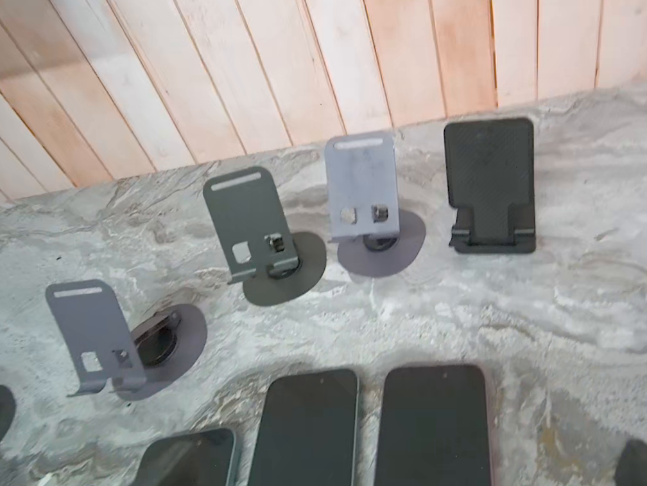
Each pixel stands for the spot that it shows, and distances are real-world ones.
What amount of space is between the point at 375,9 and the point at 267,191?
9.71 inches

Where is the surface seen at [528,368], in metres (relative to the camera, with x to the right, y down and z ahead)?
(0.144, 0.082, 0.282)

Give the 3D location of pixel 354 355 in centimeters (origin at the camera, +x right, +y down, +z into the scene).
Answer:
(2.7, 8.2, 34.4)

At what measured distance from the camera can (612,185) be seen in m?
0.353

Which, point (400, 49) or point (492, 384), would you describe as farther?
point (400, 49)

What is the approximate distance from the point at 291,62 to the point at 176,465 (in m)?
0.499

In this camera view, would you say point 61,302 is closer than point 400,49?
Yes

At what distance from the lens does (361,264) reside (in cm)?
40.2

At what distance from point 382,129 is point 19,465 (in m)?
0.456

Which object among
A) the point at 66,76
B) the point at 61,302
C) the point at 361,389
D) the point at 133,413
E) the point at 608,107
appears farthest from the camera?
the point at 66,76

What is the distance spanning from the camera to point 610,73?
1.432 ft

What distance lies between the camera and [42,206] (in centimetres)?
70.0

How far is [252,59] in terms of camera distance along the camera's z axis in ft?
1.777

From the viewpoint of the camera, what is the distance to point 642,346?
259mm

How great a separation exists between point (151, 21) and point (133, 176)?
0.754ft

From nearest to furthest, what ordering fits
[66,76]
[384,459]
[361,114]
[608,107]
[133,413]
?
[384,459] < [133,413] < [608,107] < [361,114] < [66,76]

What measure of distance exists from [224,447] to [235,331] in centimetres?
10.0

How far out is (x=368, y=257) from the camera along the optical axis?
15.94 inches

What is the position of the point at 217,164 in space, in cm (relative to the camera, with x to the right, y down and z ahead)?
(-13.4, -9.9, 61.5)

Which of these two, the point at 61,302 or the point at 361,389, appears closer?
the point at 361,389

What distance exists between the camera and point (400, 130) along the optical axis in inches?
20.47

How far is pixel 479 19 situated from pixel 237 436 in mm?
439

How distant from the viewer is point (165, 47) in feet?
1.838
